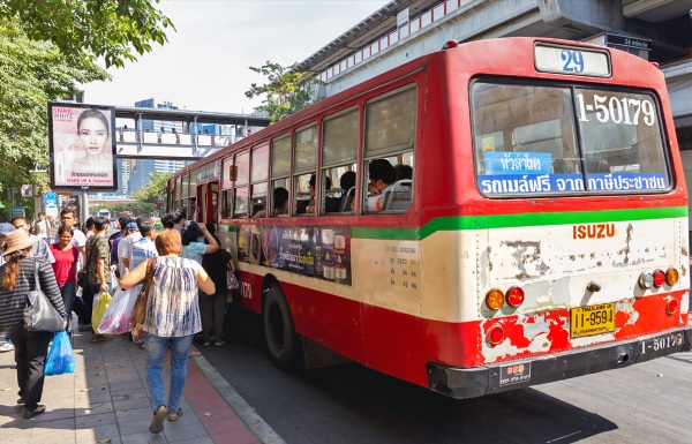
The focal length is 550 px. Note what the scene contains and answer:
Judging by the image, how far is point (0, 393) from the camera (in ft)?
18.6

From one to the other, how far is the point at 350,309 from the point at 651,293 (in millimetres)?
2513

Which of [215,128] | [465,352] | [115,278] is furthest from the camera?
[215,128]

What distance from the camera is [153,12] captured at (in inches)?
275

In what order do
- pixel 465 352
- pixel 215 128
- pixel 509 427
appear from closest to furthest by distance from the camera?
pixel 465 352
pixel 509 427
pixel 215 128

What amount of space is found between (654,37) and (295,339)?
22355 millimetres

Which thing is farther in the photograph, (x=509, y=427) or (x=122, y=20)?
(x=122, y=20)

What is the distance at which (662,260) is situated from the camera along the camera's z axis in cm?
463

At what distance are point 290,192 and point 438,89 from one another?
2805 millimetres

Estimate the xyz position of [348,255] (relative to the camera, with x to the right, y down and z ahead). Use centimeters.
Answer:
(3, 30, 499)

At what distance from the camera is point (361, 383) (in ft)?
19.9

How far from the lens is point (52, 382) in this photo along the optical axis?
5977 mm

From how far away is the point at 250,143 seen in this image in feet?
25.5

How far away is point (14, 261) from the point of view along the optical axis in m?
4.80

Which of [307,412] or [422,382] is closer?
[422,382]

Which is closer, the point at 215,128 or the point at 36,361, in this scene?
the point at 36,361

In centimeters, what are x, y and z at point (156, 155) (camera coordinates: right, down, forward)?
(-1621, -572, 4728)

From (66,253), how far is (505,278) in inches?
224

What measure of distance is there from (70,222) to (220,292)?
217 centimetres

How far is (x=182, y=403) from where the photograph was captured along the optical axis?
17.2ft

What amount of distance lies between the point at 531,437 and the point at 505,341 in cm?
113

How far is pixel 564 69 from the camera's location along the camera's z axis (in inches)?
171

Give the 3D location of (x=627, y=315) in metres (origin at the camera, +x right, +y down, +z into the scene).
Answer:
(2.26, 0.75, 4.43)
